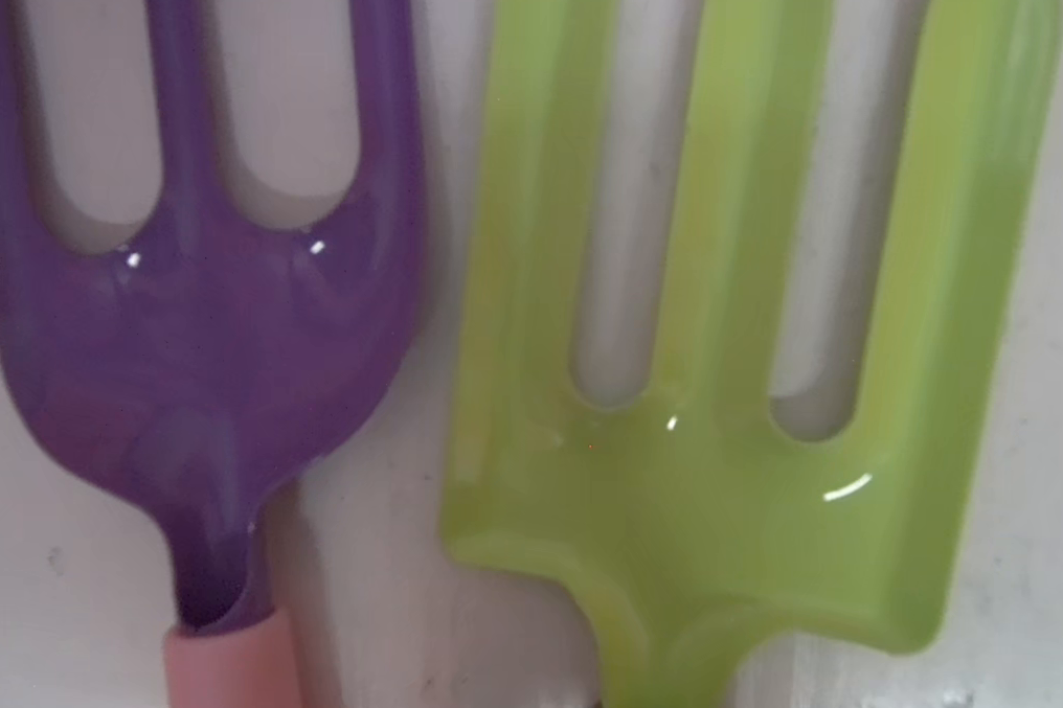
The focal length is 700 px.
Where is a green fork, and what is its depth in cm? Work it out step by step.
Position in the image: (728, 475)
Endpoints: (452, 441), (966, 494)
Apparent span = √((966 − 452)² + (494 − 441)²) = 517 px
Real span ≈ 6.9 cm
Depth = focal length × real span / apparent span = 700 × 6.9 / 517 = 9.3 cm
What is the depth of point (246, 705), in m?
0.099
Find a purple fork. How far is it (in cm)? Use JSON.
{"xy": [206, 345], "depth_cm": 10.2}
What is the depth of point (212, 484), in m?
0.103
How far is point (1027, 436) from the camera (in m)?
0.092
